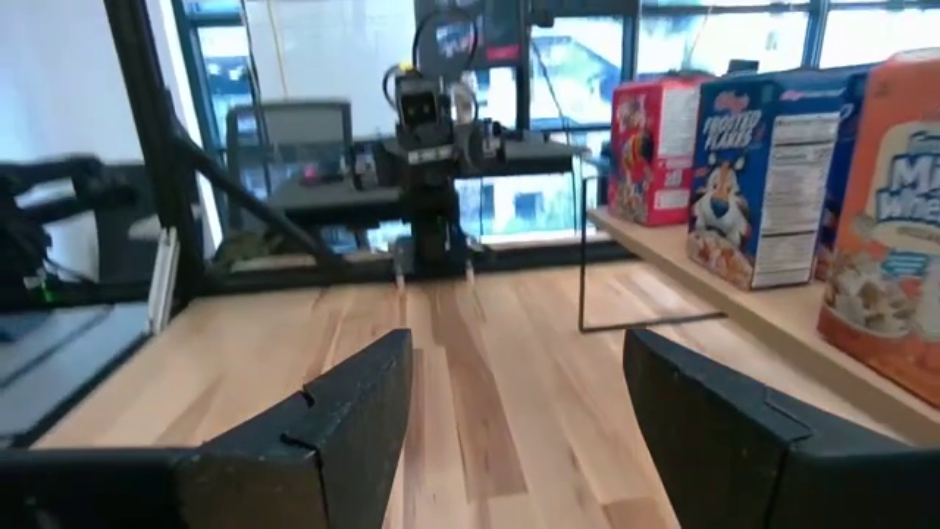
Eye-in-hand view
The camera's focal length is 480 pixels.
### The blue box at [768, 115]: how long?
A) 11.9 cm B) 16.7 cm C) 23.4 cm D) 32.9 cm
A) 11.9 cm

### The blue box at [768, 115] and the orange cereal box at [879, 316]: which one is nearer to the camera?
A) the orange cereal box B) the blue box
A) the orange cereal box

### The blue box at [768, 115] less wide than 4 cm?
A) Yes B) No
B) No

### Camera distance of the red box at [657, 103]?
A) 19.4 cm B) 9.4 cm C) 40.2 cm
C) 40.2 cm

